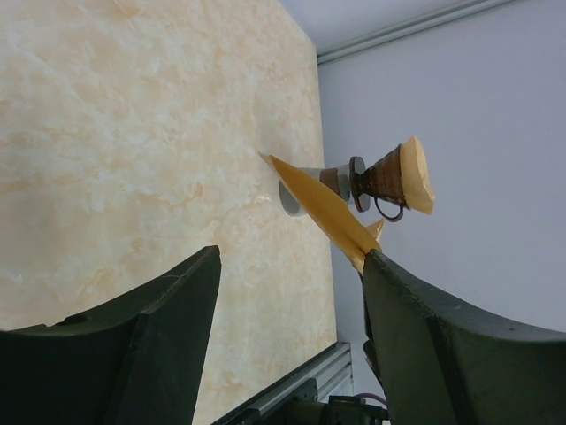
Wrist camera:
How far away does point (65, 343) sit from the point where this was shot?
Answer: about 5.0 centimeters
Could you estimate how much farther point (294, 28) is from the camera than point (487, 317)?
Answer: about 66.9 centimeters
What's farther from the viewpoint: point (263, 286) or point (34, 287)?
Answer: point (263, 286)
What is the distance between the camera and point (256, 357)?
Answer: about 49.4 centimeters
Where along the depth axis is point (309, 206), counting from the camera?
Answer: about 15.7 centimeters
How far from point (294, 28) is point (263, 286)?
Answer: about 55.8 centimeters
